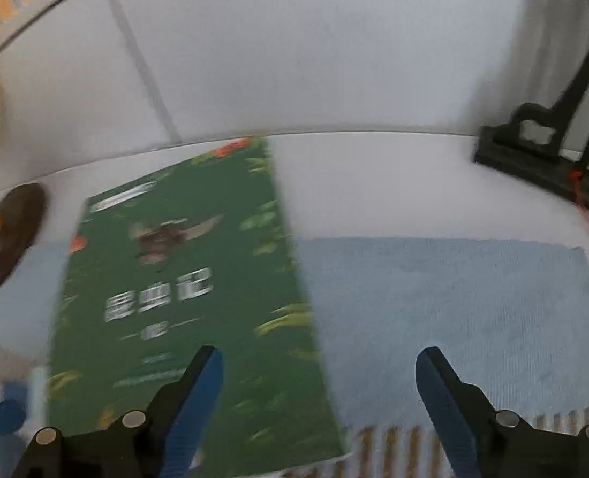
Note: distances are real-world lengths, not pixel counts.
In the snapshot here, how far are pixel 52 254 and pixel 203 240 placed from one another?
15.8cm

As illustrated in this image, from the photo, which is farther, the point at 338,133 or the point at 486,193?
the point at 338,133

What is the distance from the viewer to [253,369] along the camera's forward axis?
0.14 m

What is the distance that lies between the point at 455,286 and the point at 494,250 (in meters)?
0.04

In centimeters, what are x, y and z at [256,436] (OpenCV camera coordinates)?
(-1.7, 8.0, 11.8)

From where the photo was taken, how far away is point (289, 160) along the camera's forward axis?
0.766 feet

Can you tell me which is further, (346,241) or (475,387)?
(346,241)

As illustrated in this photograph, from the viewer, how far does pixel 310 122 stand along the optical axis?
0.25 metres

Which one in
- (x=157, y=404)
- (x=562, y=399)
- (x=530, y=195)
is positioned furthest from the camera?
(x=530, y=195)

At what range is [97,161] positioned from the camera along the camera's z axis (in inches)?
11.64

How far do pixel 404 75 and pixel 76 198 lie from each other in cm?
30.1

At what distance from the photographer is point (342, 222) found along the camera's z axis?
0.635 feet

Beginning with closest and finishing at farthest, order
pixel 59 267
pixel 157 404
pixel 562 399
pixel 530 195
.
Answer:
pixel 157 404
pixel 562 399
pixel 530 195
pixel 59 267

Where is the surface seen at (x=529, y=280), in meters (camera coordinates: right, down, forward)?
(0.132, 0.021, 0.150)

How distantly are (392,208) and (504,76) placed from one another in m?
0.14

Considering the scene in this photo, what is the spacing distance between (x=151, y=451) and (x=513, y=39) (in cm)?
27.7

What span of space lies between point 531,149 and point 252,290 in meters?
0.21

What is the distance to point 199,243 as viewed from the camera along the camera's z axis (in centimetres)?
19.0

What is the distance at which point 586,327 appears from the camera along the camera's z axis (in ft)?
0.41

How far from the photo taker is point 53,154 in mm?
293

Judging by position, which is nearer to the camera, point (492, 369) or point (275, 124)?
point (492, 369)

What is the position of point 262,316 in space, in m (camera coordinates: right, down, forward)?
(-0.015, 0.036, 0.152)

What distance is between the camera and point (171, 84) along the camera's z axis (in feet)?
0.75
